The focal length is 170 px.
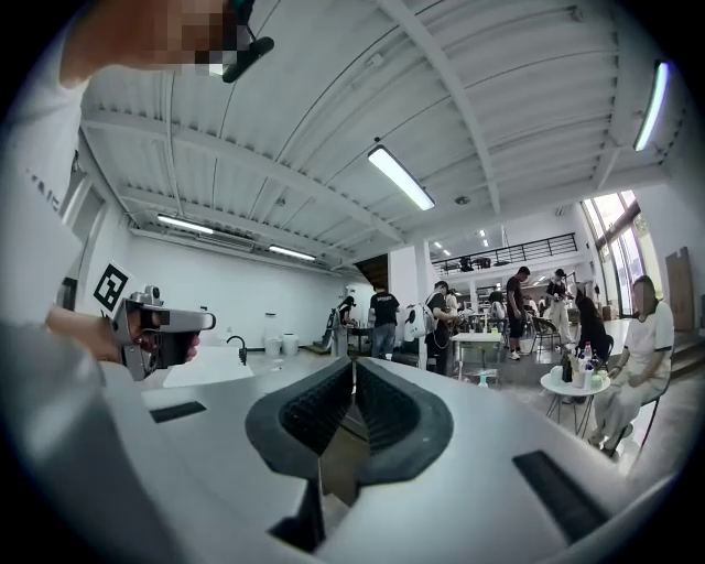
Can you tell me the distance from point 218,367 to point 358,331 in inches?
102.48

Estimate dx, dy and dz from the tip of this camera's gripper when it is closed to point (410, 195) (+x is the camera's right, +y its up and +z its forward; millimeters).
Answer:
(668, 1040, 1732)

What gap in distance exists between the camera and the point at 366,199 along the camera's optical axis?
2.46 meters

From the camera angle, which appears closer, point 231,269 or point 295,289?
point 231,269

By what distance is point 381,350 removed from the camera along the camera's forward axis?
9.335ft

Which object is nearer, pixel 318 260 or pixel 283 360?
pixel 283 360

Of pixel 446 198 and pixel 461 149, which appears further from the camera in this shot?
pixel 446 198

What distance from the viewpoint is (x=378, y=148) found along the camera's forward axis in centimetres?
126.3

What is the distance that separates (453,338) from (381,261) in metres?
2.67

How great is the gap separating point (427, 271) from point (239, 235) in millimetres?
4277

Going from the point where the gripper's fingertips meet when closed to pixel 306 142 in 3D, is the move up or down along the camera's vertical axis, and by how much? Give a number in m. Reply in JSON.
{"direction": "up", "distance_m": 1.478}

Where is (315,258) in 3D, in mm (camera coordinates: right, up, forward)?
(-1035, 506, 4285)

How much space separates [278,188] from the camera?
2.16m

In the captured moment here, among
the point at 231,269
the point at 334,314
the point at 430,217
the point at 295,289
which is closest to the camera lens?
the point at 430,217

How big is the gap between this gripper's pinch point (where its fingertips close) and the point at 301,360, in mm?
4249

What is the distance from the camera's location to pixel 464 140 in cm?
127.0

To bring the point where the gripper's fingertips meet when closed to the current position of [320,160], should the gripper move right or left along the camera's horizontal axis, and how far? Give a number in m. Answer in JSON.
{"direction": "left", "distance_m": 0.404}

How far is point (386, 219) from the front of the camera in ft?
9.87

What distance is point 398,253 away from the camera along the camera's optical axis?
12.736 ft

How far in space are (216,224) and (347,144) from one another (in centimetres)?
334.5

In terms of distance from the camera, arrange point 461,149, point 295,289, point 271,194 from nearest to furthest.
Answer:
point 461,149 → point 271,194 → point 295,289

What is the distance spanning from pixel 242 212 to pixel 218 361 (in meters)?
2.53

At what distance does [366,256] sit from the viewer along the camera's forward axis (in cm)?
423.0

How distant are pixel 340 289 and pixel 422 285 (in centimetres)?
352.2

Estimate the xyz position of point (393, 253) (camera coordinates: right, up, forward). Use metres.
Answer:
(0.926, 0.571, 3.929)

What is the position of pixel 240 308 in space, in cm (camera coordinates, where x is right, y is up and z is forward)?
(-307.8, -84.4, 395.2)

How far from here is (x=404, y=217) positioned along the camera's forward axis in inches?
114.03
